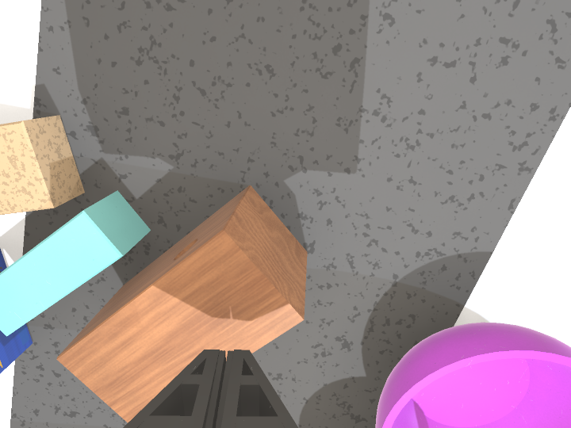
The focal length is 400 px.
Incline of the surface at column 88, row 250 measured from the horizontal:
0 degrees
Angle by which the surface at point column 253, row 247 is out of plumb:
0 degrees
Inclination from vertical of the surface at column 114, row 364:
90 degrees
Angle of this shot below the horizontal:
70 degrees
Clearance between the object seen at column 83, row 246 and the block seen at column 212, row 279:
0.5 in
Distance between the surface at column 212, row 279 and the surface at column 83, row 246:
2.6 in
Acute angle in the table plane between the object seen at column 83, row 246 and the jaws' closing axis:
36 degrees
